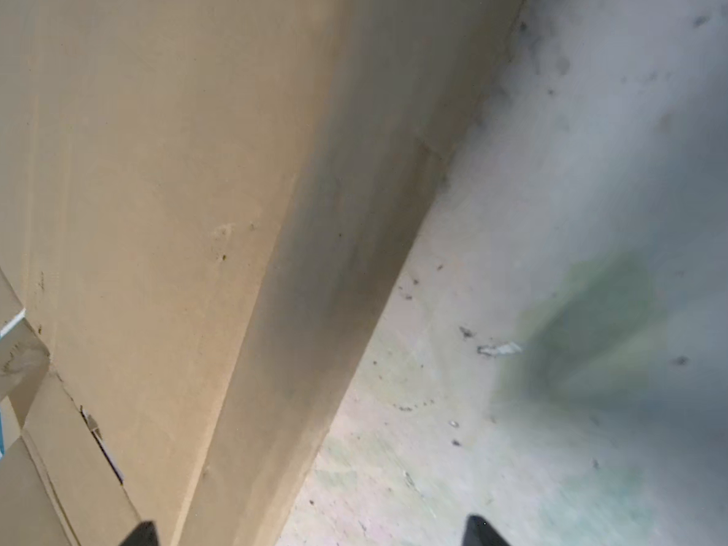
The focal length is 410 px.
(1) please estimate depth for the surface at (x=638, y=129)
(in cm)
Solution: That's 9.4 cm.
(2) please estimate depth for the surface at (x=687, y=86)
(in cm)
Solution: That's 8.9 cm.
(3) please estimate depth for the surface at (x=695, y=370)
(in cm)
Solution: That's 9.6 cm.
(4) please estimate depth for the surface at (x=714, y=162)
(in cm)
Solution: That's 8.8 cm.
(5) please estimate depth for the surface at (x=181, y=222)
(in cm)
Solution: That's 16.4 cm.
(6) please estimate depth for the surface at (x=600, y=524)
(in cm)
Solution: That's 11.1 cm.
